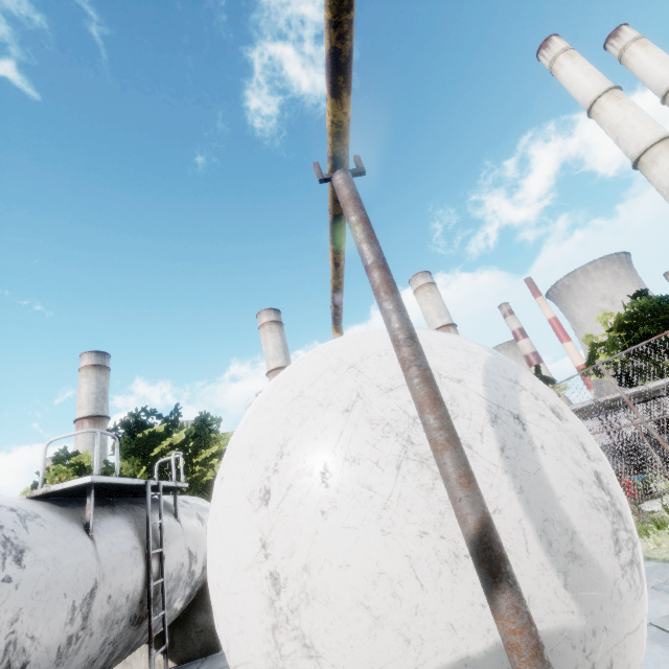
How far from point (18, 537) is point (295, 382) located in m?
4.55

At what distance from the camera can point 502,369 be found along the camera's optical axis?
7.95 ft

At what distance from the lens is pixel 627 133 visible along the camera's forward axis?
80.3ft

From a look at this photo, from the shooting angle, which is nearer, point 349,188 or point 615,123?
point 349,188

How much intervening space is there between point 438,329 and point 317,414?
235 feet

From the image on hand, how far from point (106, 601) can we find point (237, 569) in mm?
5011

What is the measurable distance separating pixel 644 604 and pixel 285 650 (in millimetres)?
2060

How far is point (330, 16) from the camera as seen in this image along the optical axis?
135 centimetres

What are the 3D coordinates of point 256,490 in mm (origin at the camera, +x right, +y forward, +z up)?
(-489, 2102, -982)

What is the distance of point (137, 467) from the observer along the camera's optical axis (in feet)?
54.1

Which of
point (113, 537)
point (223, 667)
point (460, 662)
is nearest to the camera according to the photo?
point (460, 662)

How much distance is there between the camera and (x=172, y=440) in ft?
54.4

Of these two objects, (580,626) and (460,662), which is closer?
(460,662)

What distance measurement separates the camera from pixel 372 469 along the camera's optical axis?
1.84 m

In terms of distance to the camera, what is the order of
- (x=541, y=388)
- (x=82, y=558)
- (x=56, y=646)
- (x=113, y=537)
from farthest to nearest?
1. (x=113, y=537)
2. (x=82, y=558)
3. (x=56, y=646)
4. (x=541, y=388)

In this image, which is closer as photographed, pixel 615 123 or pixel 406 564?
pixel 406 564

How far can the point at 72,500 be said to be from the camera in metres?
5.95

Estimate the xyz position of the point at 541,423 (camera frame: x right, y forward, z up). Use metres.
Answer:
(1.30, 2.09, -0.56)

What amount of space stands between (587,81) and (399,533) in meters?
38.4

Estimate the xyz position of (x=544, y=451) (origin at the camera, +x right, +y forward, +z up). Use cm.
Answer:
(122, 195, -68)

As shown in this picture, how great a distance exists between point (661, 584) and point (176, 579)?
9293 mm

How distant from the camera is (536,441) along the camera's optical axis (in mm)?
1974

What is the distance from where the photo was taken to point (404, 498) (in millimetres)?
1741
